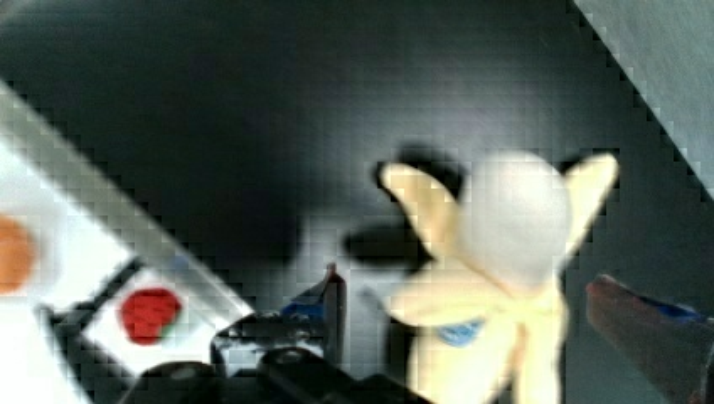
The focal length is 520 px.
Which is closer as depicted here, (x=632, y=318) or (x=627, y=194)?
(x=632, y=318)

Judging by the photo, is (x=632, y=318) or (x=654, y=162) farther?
(x=654, y=162)

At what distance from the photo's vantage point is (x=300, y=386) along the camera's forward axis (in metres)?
0.09

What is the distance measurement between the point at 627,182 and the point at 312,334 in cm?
33.5

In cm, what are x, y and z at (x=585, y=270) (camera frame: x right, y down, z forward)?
(16.1, 5.4, 38.2)

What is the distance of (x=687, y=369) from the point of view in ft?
0.39

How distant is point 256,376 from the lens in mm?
102

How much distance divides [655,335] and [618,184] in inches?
10.72

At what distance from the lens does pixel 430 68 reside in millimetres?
391

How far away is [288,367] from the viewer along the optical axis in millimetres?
98

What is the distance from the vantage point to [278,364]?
9.9cm

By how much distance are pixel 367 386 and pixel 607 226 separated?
1.133ft

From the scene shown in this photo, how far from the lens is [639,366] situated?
0.14 metres

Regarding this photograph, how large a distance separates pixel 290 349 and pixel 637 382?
0.36m

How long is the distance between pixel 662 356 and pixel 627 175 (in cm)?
27.9

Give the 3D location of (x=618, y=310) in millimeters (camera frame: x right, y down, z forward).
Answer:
(74, 33, 151)

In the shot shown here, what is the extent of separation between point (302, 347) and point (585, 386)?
346mm

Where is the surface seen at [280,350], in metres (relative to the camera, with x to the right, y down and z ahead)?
(-0.017, 0.031, 0.103)

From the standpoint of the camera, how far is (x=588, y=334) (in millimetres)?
382

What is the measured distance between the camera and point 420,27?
1.275 feet
